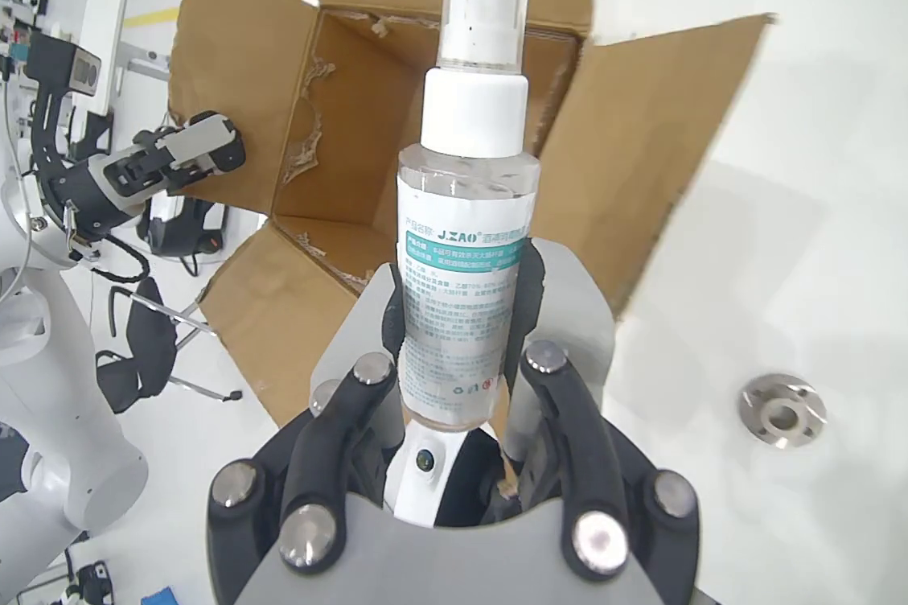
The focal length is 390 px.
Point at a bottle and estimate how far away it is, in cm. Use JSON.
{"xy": [468, 183], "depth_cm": 9.2}
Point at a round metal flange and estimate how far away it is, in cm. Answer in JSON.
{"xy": [783, 411], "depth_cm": 27.1}
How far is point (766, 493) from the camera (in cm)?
29.0
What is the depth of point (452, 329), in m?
0.12
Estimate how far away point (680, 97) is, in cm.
14.7
